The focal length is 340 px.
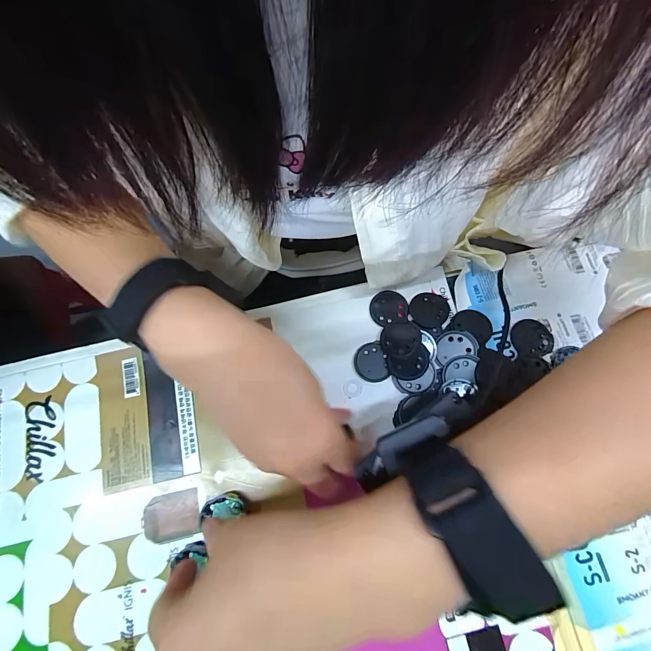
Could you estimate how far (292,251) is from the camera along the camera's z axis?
30.1 cm

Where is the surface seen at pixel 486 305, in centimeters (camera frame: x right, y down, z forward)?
(12.5, -1.6, 26.5)

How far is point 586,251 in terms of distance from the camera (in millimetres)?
278

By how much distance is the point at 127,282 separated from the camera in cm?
18.0

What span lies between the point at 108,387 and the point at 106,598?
13.6 centimetres

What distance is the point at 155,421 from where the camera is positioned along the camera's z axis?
0.251 metres

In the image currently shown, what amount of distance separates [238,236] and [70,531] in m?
0.230

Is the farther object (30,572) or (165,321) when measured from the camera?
(30,572)

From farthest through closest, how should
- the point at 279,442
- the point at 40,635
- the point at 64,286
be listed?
1. the point at 64,286
2. the point at 40,635
3. the point at 279,442

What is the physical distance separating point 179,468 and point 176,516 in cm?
3.1

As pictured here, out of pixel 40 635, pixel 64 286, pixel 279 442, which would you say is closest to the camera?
pixel 279 442

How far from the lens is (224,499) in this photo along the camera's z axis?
226mm

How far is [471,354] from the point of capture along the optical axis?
0.246 meters

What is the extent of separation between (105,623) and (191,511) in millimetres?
79

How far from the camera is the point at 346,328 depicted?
11.19 inches

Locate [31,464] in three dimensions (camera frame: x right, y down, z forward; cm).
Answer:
(-21.0, 9.9, 24.5)

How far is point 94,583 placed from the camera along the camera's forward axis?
0.224 m

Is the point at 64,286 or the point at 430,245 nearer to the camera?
the point at 430,245

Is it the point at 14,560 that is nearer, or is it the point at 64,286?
the point at 14,560

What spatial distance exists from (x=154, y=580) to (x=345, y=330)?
0.215m

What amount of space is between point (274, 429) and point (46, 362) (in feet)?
0.682

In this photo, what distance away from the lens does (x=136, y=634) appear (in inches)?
8.48

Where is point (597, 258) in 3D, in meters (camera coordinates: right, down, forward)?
(0.220, -0.054, 0.277)
